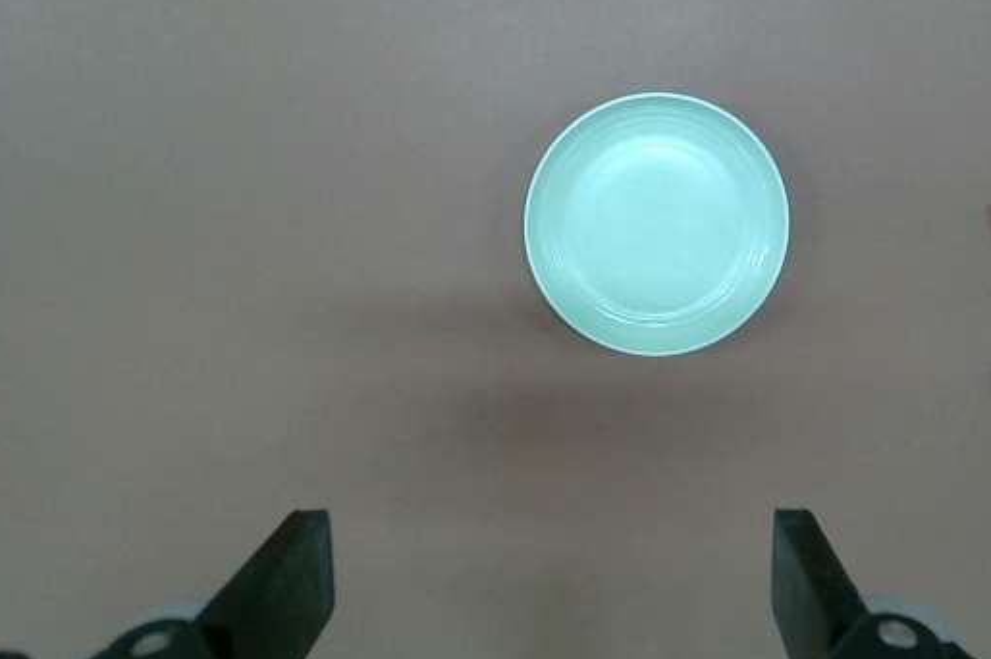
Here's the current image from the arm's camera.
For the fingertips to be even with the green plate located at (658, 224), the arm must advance 418 mm.
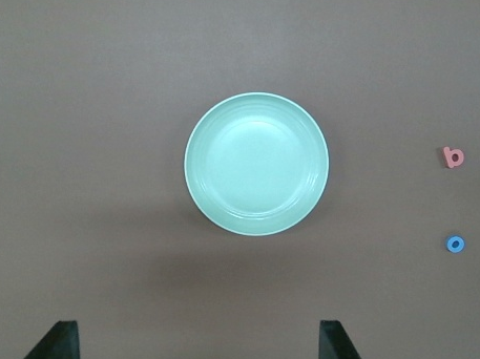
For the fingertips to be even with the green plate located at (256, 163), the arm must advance 418 mm.
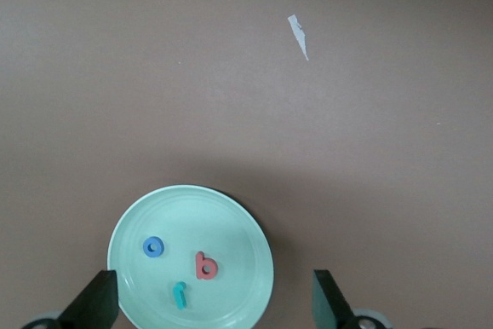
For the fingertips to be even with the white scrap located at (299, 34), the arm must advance 223 mm.
